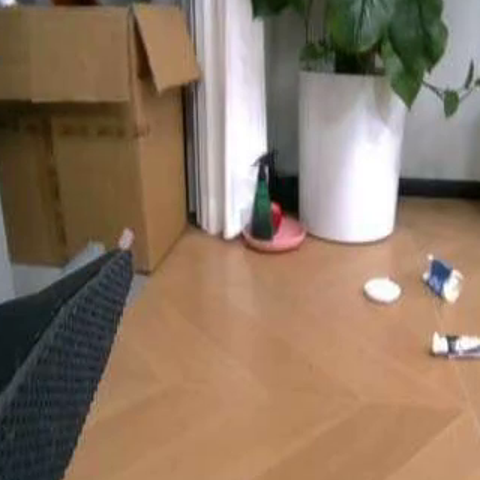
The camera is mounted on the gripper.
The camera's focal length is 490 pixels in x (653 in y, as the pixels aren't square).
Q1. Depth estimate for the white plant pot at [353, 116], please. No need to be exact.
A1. Relative to the camera, the white plant pot at [353, 116] sits at a depth of 146 cm.

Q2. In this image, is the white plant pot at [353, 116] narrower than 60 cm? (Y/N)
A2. Y

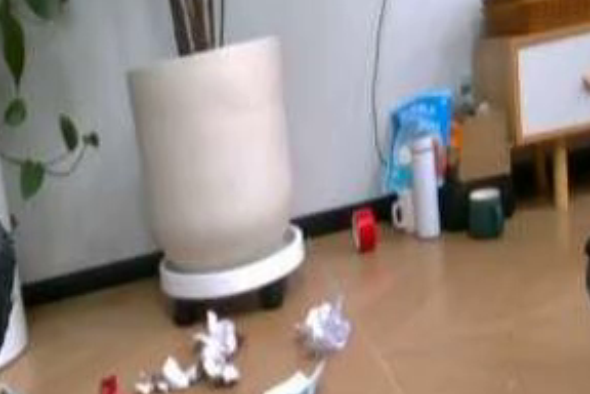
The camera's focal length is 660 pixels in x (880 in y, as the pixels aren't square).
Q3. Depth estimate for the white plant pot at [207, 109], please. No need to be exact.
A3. Relative to the camera, the white plant pot at [207, 109] sits at a depth of 154 cm.

